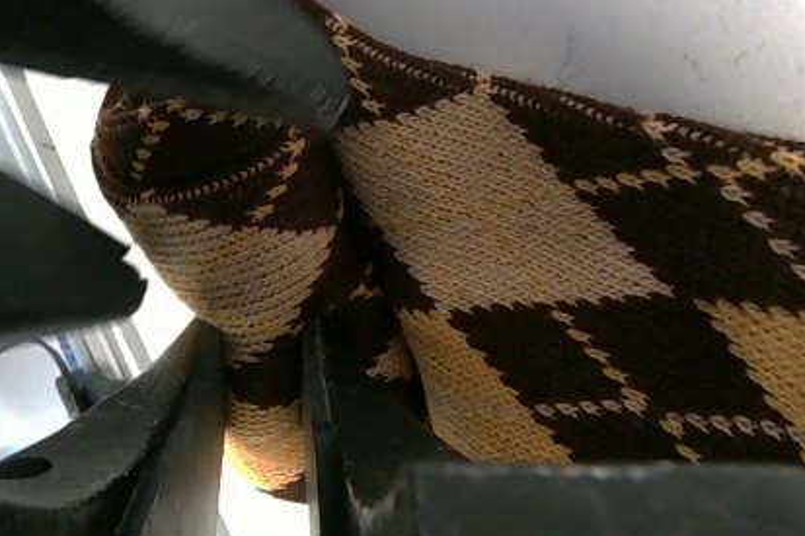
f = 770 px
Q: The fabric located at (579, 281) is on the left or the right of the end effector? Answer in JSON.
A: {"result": "right"}
